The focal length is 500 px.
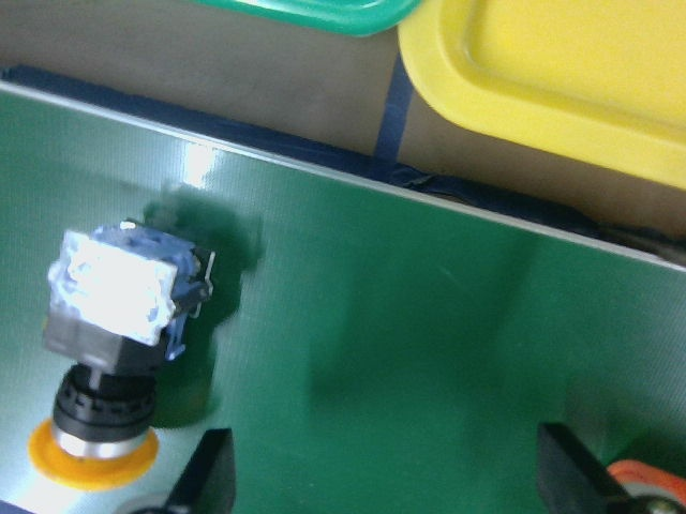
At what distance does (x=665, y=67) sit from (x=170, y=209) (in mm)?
185

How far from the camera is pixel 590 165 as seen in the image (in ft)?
0.65

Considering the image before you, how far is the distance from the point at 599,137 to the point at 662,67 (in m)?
0.05

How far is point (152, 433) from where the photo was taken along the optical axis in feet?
0.56

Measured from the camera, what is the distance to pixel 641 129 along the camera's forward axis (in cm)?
17.6

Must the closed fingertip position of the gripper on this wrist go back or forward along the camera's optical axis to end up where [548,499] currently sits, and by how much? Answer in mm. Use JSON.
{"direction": "back", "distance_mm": 23}

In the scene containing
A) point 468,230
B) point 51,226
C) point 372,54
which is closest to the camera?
point 468,230

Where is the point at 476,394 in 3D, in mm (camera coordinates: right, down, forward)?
(40, 42, 153)

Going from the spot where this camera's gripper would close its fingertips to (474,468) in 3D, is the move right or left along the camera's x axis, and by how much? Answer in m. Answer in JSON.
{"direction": "right", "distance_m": 0.029}

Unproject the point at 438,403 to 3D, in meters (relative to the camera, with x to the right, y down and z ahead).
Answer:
(0.029, 0.046, 0.155)

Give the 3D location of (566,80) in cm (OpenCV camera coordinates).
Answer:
(8.5, -6.8, 19.1)

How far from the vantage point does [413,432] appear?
0.521 feet

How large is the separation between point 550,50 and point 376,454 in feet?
0.53

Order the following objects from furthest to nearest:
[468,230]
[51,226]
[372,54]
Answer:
[372,54] → [51,226] → [468,230]

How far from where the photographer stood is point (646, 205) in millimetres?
198

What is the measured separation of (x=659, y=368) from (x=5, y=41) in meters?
0.29

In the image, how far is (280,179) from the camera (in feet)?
0.48

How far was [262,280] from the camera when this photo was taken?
0.15 metres

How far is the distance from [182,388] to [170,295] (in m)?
0.04

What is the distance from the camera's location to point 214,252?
0.511ft

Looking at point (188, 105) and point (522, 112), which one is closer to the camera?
point (522, 112)

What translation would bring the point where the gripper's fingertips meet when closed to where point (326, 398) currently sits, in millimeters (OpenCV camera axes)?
(-18, -12, 1)

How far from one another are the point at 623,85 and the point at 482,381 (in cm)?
12.7

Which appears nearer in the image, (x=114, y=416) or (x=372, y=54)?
(x=114, y=416)

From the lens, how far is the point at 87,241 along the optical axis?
0.14m

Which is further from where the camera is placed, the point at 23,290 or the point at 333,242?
the point at 23,290

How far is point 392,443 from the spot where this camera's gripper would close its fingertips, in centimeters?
0.4
